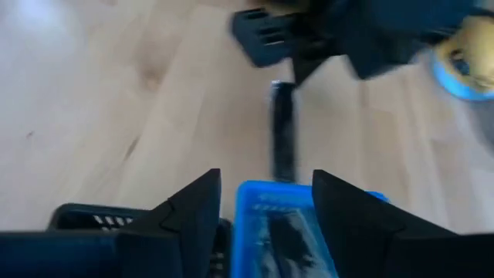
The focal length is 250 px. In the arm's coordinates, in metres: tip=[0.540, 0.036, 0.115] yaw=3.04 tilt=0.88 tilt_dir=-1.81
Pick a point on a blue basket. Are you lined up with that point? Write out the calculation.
Blue basket: pixel (263, 196)
Where the gripper would land if lowered vertically: (245, 215)
Offset right in the image ~ 0.014 m
Offset up in the image ~ 0.016 m
Image right, in the arm's axes = (cos(yaw), sin(yaw)) = (cos(3.04), sin(3.04)) = (-0.995, 0.101)
Image up, in the arm's axes = (-sin(yaw), cos(yaw)) = (-0.101, -0.995)
Move = offset right * image right + offset up * image up = 0.014 * (-0.995, 0.101) + 0.016 * (-0.101, -0.995) = (-0.016, -0.015) m
Target = tip + move = (0.540, 0.036) + (-0.016, -0.015) = (0.524, 0.021) m
Length of the move = sqrt((-0.016)**2 + (-0.015)**2) = 0.022 m
Lined up (within 0.02 m)? 0.022 >= 0.02, so no
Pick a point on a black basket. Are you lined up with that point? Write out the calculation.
Black basket: pixel (76, 216)
Where the gripper would land if lowered vertically: (245, 215)
Offset right in the image ~ -0.105 m
Offset up in the image ~ -0.004 m
Image right, in the arm's axes = (cos(yaw), sin(yaw)) = (cos(3.04), sin(3.04)) = (-0.995, 0.101)
Image up, in the arm's axes = (-sin(yaw), cos(yaw)) = (-0.101, -0.995)
Move = offset right * image right + offset up * image up = -0.105 * (-0.995, 0.101) + (-0.004) * (-0.101, -0.995) = (0.105, -0.007) m
Target = tip + move = (0.540, 0.036) + (0.105, -0.007) = (0.645, 0.029) m
Length of the move = sqrt(0.105**2 + (-0.007)**2) = 0.105 m
Lined up (within 0.02 m)? 0.105 >= 0.02, so no
